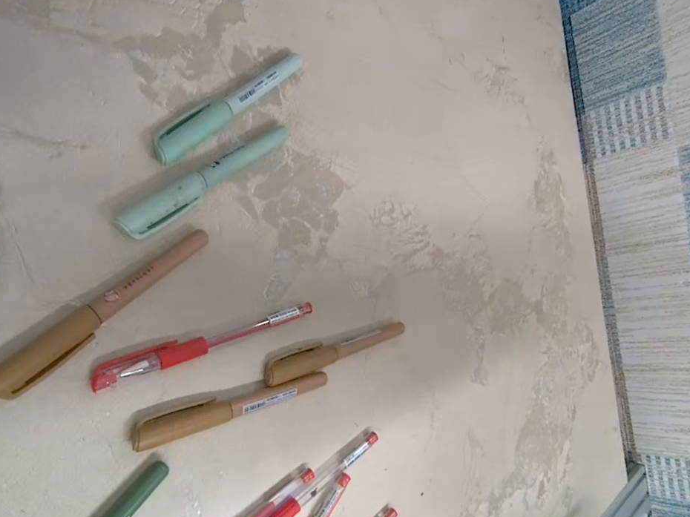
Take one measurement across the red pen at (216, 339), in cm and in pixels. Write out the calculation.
Actual size ≈ 14.6 cm
Endpoints: (91, 380), (312, 308)
Size in pixels = sqrt((312 - 91)^2 + (380 - 308)^2) = 232 px
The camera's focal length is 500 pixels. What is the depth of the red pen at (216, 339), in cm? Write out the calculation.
Depth = focal length * actual size / size in pixels = 500 * 14.6 / 232 = 31.5 cm
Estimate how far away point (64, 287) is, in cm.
26.5
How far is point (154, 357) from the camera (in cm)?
28.5
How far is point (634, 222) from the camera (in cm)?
72.2
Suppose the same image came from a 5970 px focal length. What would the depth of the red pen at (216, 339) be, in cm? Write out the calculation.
Depth = focal length * actual size / size in pixels = 5970 * 14.6 / 232 = 375.7 cm
